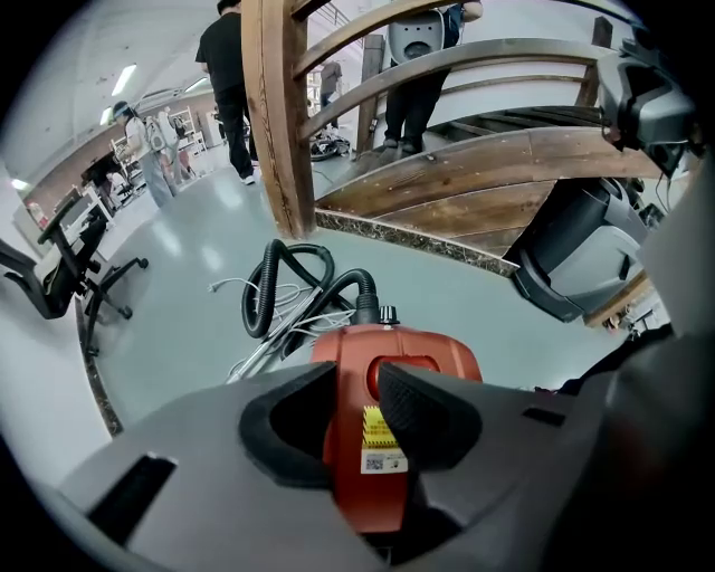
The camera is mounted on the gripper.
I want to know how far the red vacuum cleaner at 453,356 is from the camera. 4.9 in
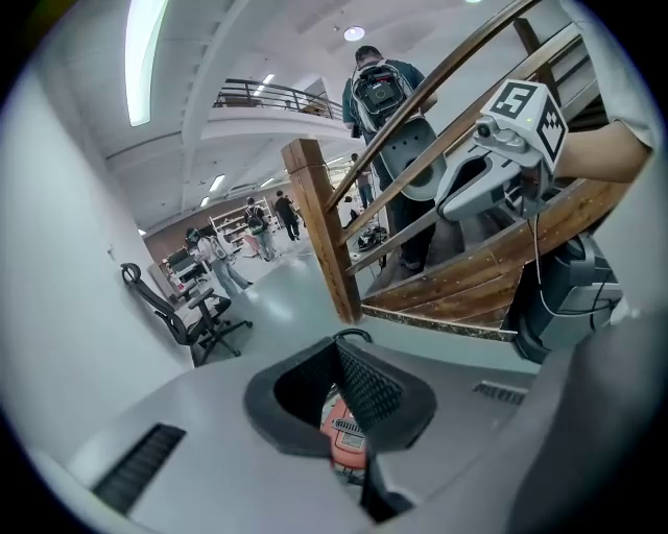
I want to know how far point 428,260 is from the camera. 36.9 in
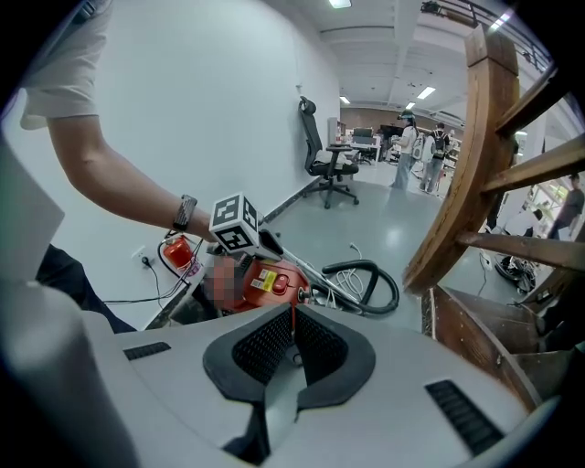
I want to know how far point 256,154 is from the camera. 36.6 in
